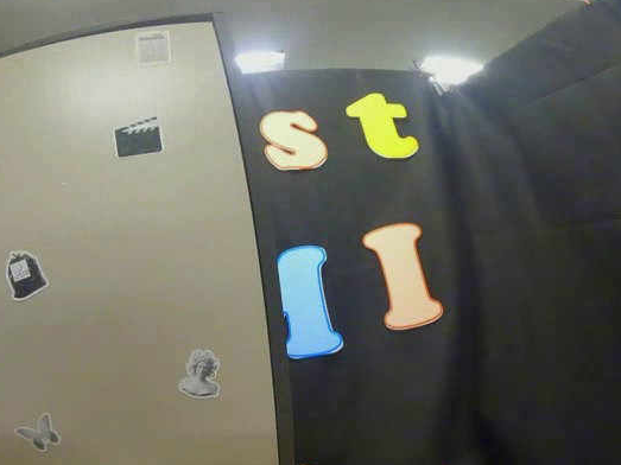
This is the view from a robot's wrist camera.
The camera is separated from the spot at pixel 356,333 by 92.7 cm.
Measured point to point, the spot at pixel 458,163 and the spot at pixel 337,110 are 42.4 cm apart.
Checking the spot at pixel 337,110 against the spot at pixel 490,235, the one with less depth is the spot at pixel 490,235.
The estimated depth of the spot at pixel 450,314 from the camera is 96.5 cm.
The segment joining the spot at pixel 356,333 and the spot at pixel 323,250 has a length of 25.6 cm.
Judging by eye, the spot at pixel 458,163 is 112.8 cm from the camera.
The spot at pixel 323,250 is at a depth of 100.2 cm.
